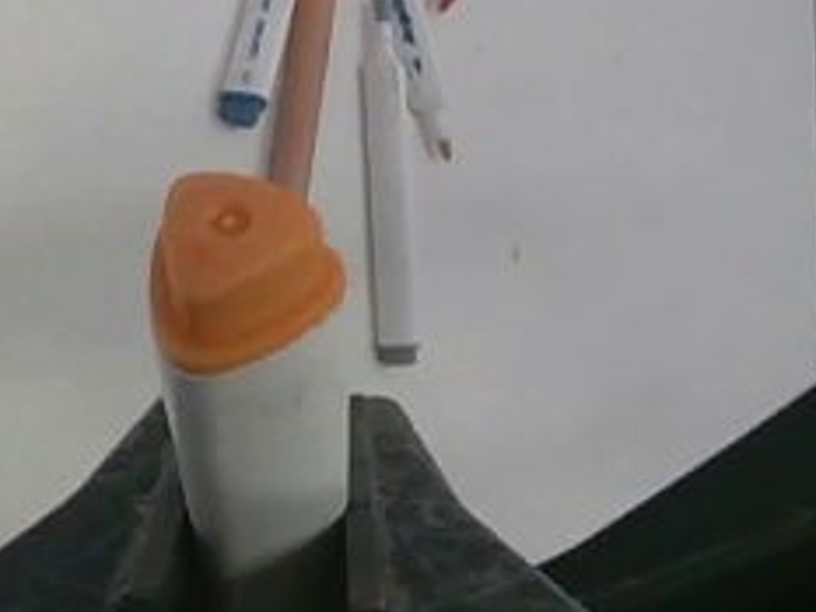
To grasp the translucent orange pen cap at (x=246, y=274), what opening width is needed?
=> 0.012 m
Estimate depth: the translucent orange pen cap at (x=246, y=274).
(a) 0.042 m (b) 0.022 m (c) 0.082 m
=> (c)
